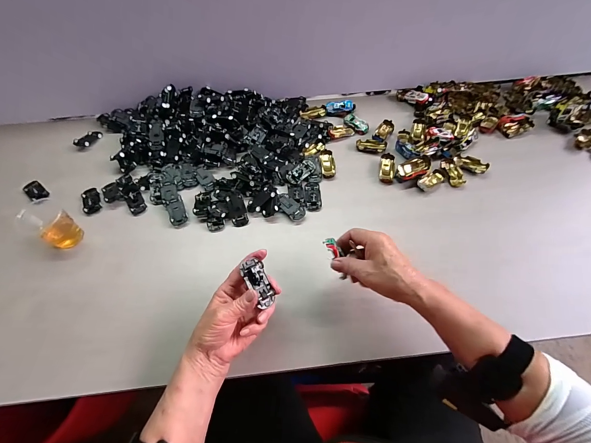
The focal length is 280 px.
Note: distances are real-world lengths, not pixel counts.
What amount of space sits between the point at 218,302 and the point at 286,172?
0.959ft

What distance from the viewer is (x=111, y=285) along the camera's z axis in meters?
0.466

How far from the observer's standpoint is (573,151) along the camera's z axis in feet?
1.870

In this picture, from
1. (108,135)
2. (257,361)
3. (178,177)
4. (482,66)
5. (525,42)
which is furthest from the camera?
(482,66)

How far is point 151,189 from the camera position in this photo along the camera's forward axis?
21.04 inches

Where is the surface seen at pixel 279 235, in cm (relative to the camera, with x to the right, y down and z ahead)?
(-2.9, 2.6, 49.5)

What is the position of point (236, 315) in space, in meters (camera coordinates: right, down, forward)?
(-0.071, 0.113, 0.330)

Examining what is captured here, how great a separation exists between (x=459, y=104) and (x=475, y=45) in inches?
22.09

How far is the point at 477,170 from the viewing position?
545mm

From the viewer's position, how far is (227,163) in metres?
0.567

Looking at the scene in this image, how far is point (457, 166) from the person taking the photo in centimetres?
55.0

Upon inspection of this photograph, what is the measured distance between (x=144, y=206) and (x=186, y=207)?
88 mm

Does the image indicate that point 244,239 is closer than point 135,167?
Yes

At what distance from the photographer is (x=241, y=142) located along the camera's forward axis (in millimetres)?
589

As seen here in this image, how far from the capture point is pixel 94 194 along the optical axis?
537mm

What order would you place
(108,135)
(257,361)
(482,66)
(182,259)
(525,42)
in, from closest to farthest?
1. (257,361)
2. (182,259)
3. (108,135)
4. (525,42)
5. (482,66)

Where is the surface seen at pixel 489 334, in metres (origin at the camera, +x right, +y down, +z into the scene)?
(0.193, 0.112, 0.275)

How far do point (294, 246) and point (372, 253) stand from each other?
17.1 centimetres

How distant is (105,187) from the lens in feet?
1.775

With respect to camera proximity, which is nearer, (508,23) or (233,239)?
(233,239)

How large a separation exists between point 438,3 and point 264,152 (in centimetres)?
96.6

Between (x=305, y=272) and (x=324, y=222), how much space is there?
0.100m

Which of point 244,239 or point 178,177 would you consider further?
point 178,177
